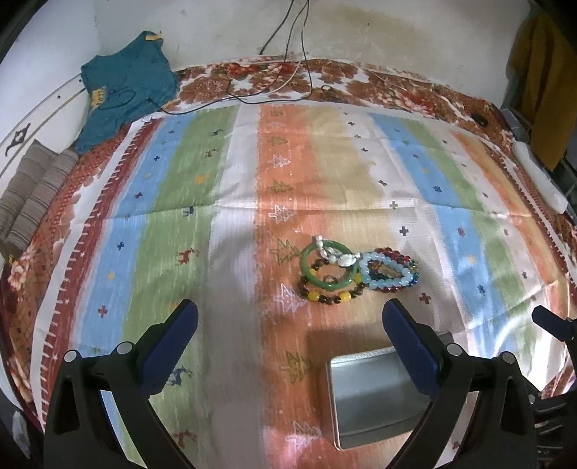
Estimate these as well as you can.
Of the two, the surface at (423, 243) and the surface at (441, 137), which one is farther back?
the surface at (441, 137)
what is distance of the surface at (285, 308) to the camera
roughly 25.8 centimeters
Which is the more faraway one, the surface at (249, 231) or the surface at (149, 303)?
the surface at (249, 231)
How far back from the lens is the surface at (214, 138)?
roughly 46.3 centimeters
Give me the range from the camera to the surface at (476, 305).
roughly 25.6 centimeters
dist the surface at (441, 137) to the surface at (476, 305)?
roughly 56.1 centimeters
